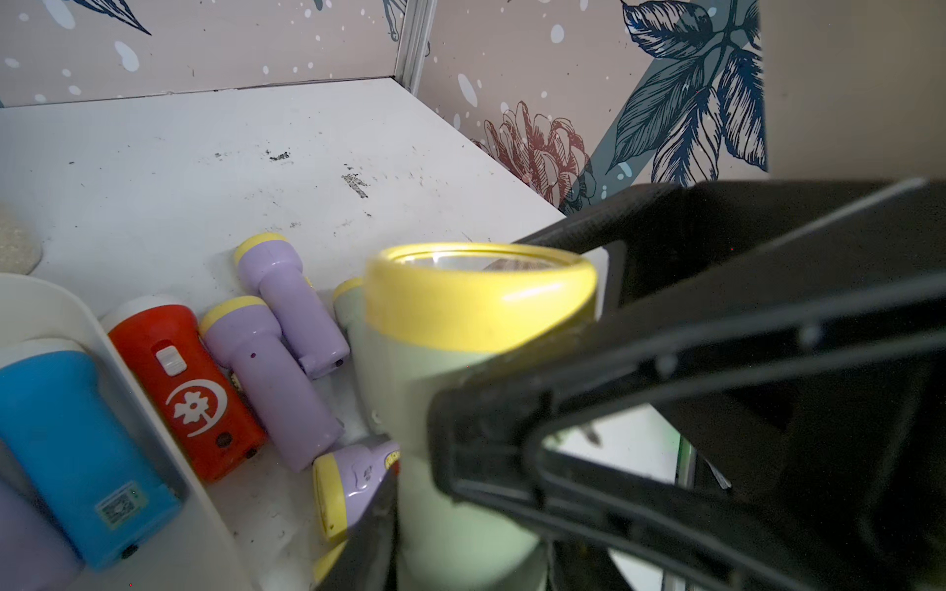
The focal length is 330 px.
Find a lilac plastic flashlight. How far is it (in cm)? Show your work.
Location: (267, 259)
Opposite edges: (248, 239), (339, 365)
Size in the image = sqrt((339 - 248)**2 + (365 - 239)**2) = 155 px
Physical size ~ 12.4 cm
Distance from the camera = focal length * physical size / size in the image = 330 * 12.4 / 155 = 26.4 cm
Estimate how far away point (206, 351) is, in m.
0.227
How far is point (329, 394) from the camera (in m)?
0.267
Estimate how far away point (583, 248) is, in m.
0.096
